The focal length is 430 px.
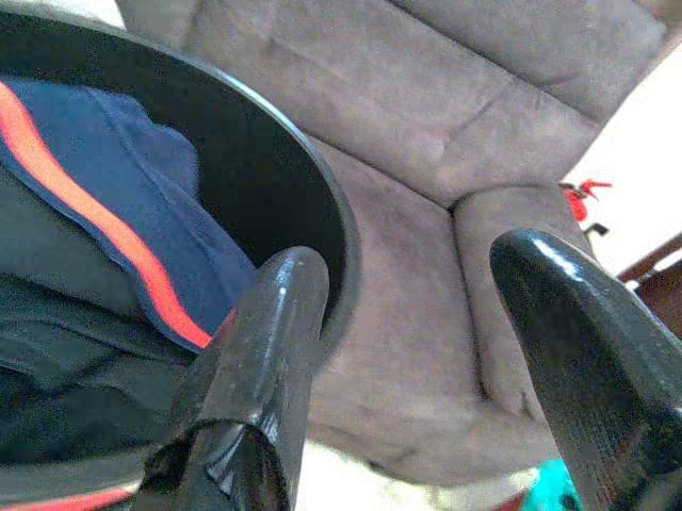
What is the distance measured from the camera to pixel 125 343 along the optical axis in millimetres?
190

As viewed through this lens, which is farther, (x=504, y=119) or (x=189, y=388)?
(x=504, y=119)

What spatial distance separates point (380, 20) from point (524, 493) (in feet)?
3.14

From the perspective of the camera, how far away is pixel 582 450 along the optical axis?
0.07 meters

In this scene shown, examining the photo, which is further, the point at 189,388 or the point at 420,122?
the point at 420,122

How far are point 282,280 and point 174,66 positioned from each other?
29.9 cm

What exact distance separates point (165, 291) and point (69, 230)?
1.82 inches

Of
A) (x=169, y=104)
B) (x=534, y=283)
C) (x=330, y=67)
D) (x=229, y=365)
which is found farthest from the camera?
(x=330, y=67)

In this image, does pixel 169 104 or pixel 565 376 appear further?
pixel 169 104

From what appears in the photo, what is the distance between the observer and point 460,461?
79.0cm

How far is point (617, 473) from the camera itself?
6.0 centimetres

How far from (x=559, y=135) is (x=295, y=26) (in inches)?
23.61

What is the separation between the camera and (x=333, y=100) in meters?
0.86

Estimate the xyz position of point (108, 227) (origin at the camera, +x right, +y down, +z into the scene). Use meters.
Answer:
(-0.098, -0.011, 0.181)

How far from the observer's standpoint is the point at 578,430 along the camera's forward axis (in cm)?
6.9

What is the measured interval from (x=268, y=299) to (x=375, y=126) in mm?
862

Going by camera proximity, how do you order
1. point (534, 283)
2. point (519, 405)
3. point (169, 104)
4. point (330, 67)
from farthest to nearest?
point (330, 67) → point (519, 405) → point (169, 104) → point (534, 283)

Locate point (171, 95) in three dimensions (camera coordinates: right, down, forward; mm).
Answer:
(-129, -120, 325)

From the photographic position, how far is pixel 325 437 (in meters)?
0.80

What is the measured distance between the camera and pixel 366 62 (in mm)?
846

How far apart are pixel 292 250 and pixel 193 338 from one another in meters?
0.12

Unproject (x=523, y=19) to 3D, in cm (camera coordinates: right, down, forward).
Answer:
(35.9, -46.0, 84.2)

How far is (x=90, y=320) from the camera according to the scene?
18.6 centimetres
